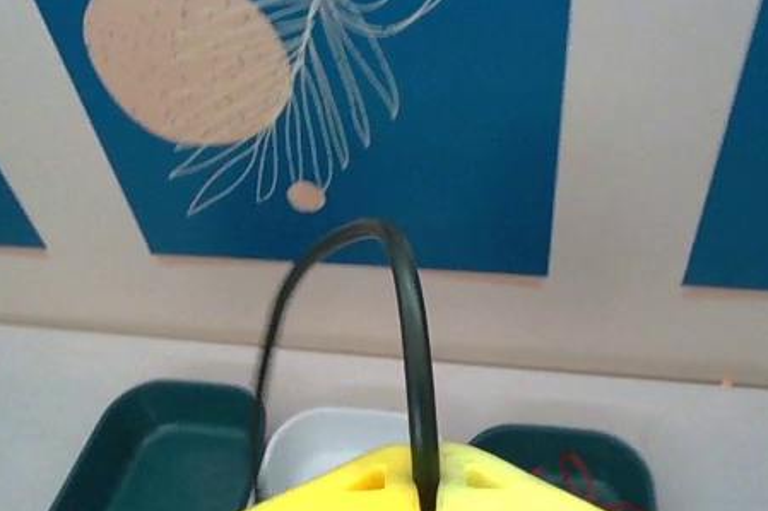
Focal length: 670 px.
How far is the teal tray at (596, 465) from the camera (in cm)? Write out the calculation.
Real size ~ 13.5 cm
Opposite edges: (505, 424), (654, 494)
Apparent size = sqrt((654 - 505)**2 + (494 - 424)**2) = 165 px
Distance = focal length * real size / apparent size = 670 * 13.5 / 165 = 54.8 cm
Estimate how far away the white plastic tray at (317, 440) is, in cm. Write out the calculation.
Real size ~ 12.6 cm
Opposite edges: (263, 463), (393, 412)
Apparent size = sqrt((393 - 263)**2 + (463 - 412)**2) = 140 px
Distance = focal length * real size / apparent size = 670 * 12.6 / 140 = 60.3 cm
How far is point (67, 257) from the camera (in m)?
0.736
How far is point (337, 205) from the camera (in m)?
0.627
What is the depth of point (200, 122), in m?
0.585
